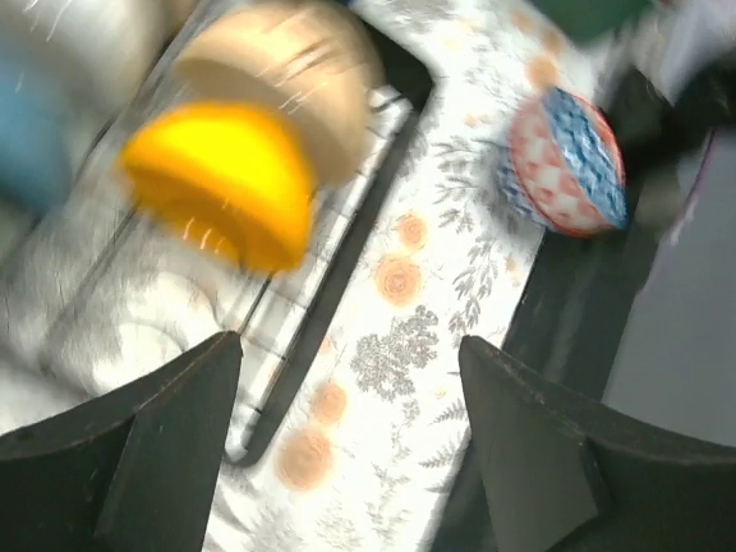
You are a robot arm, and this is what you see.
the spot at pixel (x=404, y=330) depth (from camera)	38 centimetres
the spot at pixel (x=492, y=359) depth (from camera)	12 centimetres
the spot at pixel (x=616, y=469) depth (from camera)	6 centimetres
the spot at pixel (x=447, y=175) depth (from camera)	42 centimetres
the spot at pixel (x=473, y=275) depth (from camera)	41 centimetres
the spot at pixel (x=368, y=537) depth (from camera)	35 centimetres
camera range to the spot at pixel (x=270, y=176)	24 centimetres
